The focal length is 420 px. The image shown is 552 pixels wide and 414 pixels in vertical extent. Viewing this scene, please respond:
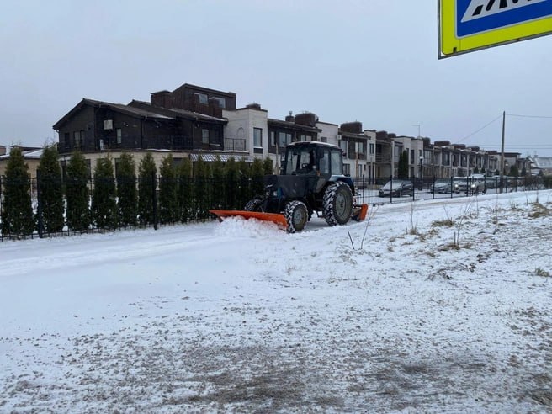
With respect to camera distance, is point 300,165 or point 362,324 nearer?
point 362,324

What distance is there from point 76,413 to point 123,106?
39598mm

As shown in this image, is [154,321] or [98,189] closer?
[154,321]

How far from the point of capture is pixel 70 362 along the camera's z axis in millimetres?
3840

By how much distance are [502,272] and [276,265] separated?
3771mm

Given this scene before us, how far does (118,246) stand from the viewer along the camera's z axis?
9.79 metres

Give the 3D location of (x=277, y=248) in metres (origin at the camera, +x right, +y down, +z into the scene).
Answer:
(0.03, 0.94, 9.36)

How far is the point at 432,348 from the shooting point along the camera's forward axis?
4.07 meters

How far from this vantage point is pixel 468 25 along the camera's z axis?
196cm

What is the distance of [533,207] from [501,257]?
350 inches

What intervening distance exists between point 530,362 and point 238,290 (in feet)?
12.1

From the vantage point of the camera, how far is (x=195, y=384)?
3432mm

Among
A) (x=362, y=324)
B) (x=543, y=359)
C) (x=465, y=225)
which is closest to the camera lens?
(x=543, y=359)

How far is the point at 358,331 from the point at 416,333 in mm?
618

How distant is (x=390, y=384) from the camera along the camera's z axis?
3.41m

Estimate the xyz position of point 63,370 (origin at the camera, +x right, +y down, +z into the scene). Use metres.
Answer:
(-1.88, 1.45, 3.68)

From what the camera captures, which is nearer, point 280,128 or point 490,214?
point 490,214

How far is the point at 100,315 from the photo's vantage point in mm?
5062

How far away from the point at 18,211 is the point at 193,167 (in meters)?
5.80

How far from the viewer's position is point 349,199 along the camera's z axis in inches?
540

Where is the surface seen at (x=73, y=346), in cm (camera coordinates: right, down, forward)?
(-204, 140, 420)

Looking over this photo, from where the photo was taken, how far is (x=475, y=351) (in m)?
3.98

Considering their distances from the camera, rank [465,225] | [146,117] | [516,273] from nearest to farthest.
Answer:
[516,273]
[465,225]
[146,117]
